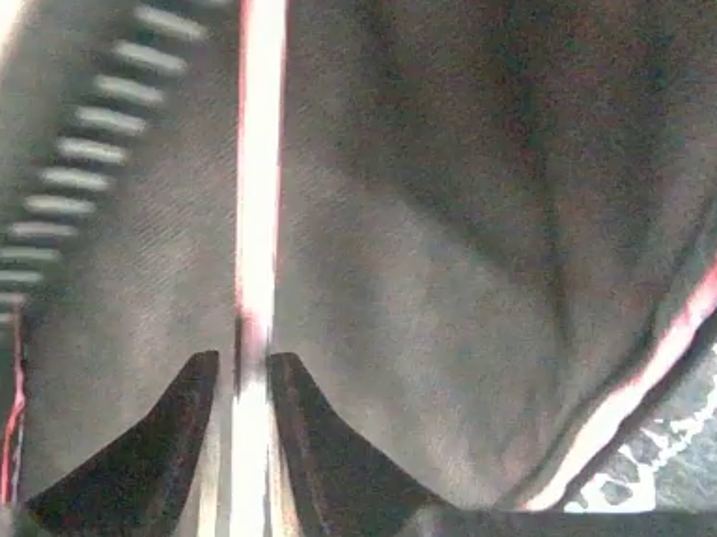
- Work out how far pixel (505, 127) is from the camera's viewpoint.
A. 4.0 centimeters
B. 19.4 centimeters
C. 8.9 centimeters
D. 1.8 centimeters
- B
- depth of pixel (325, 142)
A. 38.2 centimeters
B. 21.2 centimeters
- B
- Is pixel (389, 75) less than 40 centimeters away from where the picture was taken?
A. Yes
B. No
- A
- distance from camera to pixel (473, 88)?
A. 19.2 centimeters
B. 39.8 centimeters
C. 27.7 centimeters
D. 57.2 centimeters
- A
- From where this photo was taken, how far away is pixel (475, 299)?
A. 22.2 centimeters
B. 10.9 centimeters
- A
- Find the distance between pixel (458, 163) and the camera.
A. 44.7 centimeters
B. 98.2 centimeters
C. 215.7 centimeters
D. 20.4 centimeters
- D
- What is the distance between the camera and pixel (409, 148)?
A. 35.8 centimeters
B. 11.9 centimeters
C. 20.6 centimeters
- C
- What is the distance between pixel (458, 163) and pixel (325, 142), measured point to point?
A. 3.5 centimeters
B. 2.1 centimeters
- A
